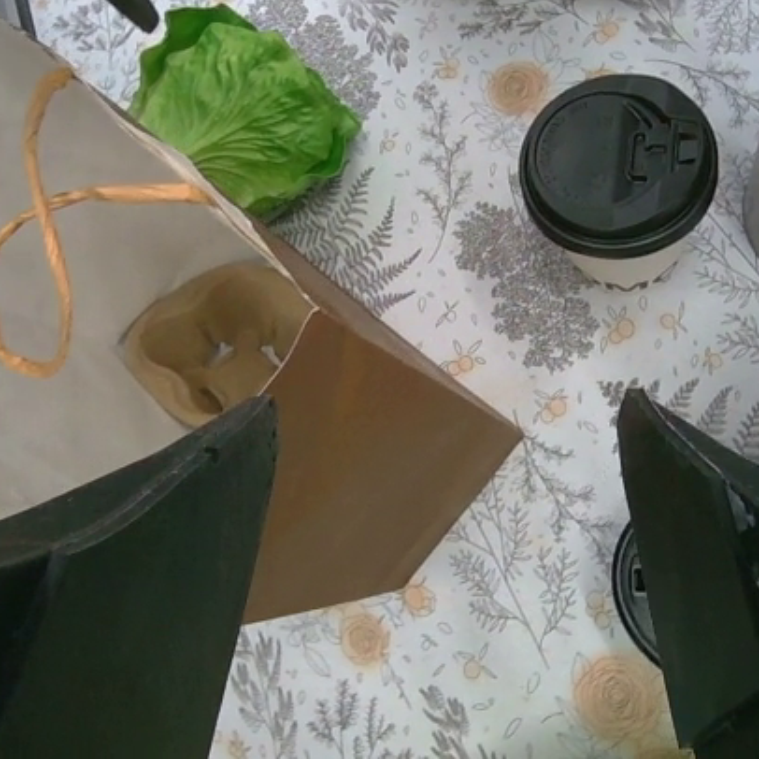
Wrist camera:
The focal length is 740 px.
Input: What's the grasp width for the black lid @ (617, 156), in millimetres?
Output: Close to 86 millimetres.
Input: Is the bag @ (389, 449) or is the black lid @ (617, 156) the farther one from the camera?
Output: The black lid is further away.
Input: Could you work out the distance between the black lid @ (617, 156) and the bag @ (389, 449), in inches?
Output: That's roughly 7 inches.
